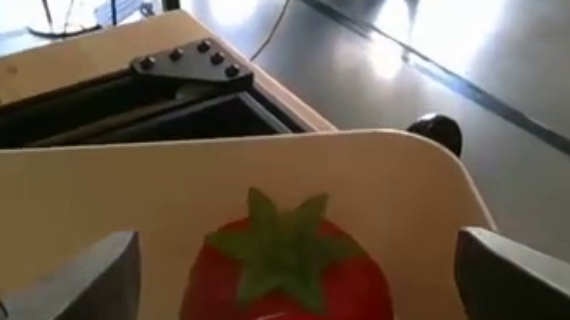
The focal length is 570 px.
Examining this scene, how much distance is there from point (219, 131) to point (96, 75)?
0.378 ft

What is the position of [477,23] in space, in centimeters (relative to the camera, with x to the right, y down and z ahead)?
(82.1, -58.8, 246.7)

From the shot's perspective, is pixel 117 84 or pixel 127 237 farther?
pixel 117 84

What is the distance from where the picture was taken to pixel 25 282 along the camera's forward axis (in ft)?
0.645

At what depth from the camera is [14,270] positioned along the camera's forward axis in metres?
0.195

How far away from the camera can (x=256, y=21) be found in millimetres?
2517

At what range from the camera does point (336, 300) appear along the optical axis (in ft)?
0.537

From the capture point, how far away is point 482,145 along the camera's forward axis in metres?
1.777

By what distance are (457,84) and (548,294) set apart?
2.099 meters

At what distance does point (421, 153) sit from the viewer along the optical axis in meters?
0.183

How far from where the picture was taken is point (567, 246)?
1437 millimetres

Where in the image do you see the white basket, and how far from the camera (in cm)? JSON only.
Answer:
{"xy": [4, 233], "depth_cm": 19.1}

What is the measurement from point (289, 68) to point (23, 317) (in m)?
2.163

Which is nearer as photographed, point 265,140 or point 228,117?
point 265,140

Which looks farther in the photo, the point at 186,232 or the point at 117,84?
the point at 117,84

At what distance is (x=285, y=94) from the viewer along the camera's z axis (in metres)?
0.337

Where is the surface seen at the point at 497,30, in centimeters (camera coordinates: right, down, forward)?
(89.0, -54.5, 241.3)

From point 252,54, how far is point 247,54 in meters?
0.021
